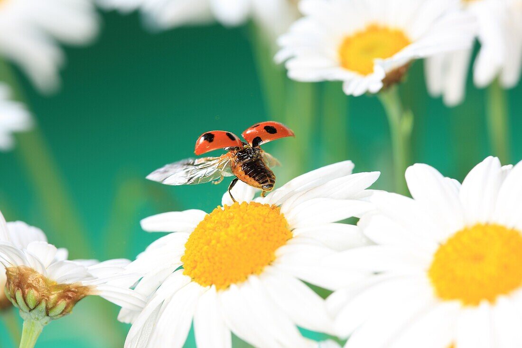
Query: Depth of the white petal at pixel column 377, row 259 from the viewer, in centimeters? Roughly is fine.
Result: 9 centimetres
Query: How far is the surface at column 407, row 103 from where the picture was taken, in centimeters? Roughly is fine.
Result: 16 centimetres
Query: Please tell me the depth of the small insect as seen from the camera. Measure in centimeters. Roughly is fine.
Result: 12 centimetres
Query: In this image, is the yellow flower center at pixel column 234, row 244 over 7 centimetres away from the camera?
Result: yes
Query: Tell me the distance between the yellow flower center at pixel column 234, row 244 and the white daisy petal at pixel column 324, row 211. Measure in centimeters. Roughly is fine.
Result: 1 centimetre
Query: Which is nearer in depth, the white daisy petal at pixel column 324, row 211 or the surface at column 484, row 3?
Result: the white daisy petal at pixel column 324, row 211
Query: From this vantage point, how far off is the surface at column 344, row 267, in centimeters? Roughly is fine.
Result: 9 centimetres
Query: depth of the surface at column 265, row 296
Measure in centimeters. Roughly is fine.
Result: 10 centimetres
